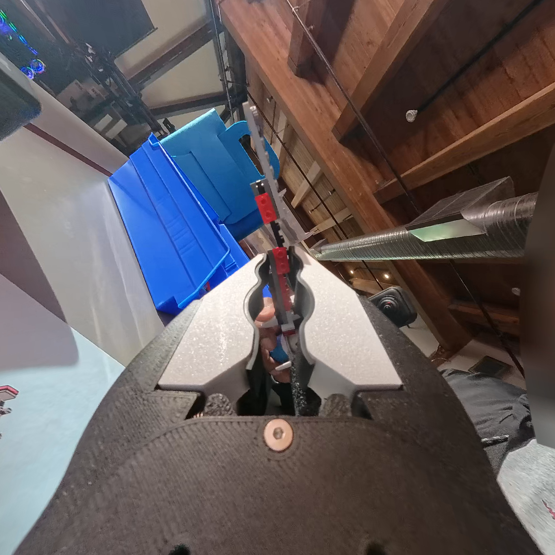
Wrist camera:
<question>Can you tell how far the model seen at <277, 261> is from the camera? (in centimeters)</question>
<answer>13.9</answer>
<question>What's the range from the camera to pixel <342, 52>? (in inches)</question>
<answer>120.0</answer>
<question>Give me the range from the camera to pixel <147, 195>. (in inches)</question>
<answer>12.5</answer>
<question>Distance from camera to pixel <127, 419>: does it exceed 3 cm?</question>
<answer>Yes.</answer>
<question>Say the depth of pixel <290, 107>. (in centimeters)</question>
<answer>371.8</answer>
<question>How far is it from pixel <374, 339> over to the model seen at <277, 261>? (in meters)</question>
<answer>0.076</answer>
